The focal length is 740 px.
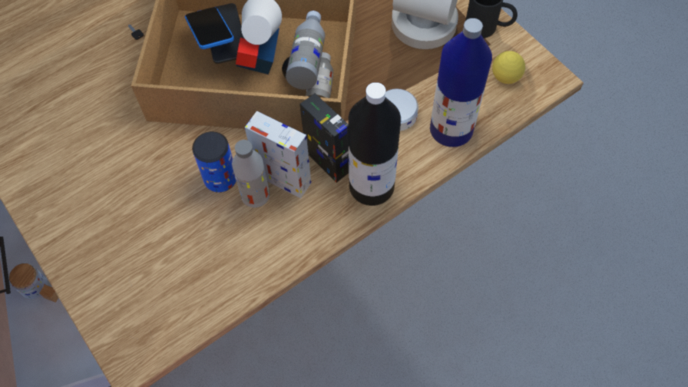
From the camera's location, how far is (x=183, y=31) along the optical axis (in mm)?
1620

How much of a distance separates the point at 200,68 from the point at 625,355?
4.858 feet

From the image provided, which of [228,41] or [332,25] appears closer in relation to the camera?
[228,41]

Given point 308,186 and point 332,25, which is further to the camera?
point 332,25

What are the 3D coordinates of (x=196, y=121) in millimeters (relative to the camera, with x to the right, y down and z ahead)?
(-298, -145, 1498)

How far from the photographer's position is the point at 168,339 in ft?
4.27

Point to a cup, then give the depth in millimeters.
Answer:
(260, 20), 1415 millimeters

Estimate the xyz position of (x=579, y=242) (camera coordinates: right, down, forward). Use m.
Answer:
(0.745, 0.154, 2.355)

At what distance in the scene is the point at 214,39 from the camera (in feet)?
4.77

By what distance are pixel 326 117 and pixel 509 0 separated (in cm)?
175.8

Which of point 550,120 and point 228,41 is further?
point 550,120

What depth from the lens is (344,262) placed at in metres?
2.33

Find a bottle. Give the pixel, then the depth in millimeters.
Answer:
(306,53), 1441 millimeters

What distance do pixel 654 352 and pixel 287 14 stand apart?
1457mm

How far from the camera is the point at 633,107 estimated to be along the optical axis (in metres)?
2.59

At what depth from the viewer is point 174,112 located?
4.842 feet

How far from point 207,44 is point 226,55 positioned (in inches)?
2.34

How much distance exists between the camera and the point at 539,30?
2.76m

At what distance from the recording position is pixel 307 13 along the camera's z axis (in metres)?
1.61

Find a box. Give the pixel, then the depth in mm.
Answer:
(325, 137), 1330 mm
